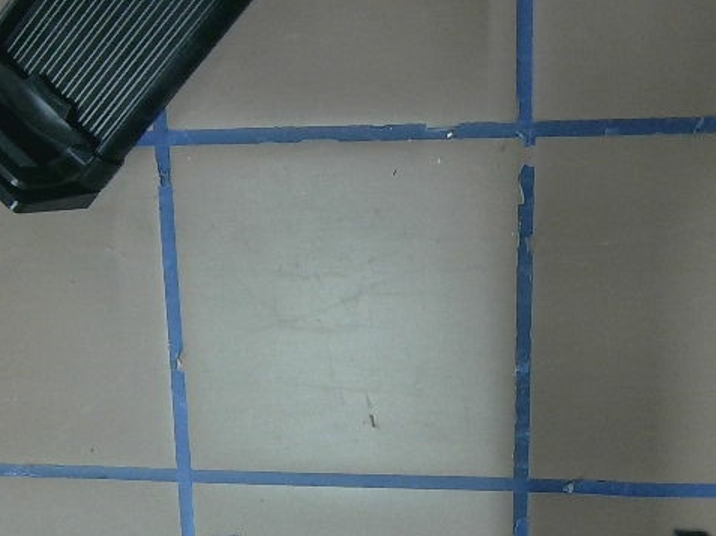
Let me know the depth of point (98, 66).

Depth: 46 centimeters.

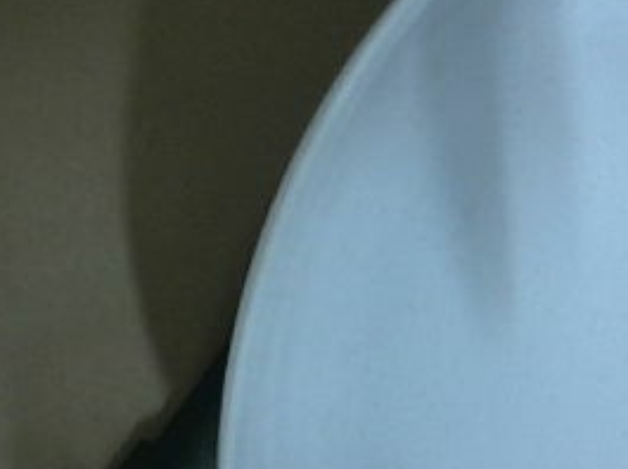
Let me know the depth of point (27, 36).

Depth: 18 centimeters.

